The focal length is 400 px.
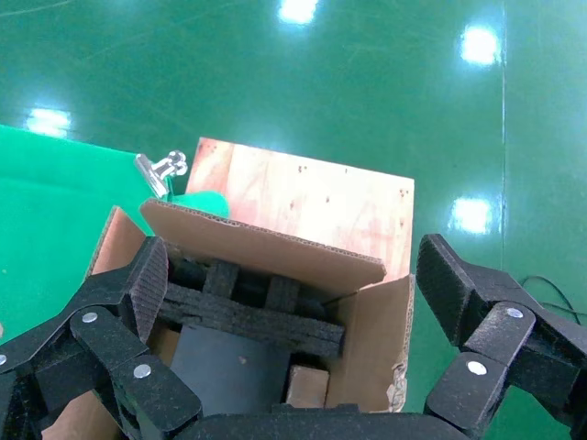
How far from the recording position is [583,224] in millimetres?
411

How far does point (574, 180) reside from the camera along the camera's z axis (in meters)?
0.42

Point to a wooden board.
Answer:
(316, 198)

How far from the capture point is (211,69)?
0.39 meters

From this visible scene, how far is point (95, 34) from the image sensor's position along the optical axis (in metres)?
0.38

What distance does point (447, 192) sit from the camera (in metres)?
0.40

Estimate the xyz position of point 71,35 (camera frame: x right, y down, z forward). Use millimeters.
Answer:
(-219, -182, 379)

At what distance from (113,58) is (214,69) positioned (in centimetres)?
9.8

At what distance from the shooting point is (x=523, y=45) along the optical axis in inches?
17.74

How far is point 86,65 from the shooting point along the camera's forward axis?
0.37 m

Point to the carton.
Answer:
(261, 247)

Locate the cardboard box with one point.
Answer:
(304, 386)

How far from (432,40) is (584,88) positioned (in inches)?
6.75

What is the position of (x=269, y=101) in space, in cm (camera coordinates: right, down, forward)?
(-2.4, -11.6, 39.2)

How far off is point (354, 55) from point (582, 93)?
0.820ft

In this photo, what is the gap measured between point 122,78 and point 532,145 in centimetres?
41.5

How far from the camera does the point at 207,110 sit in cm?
38.1
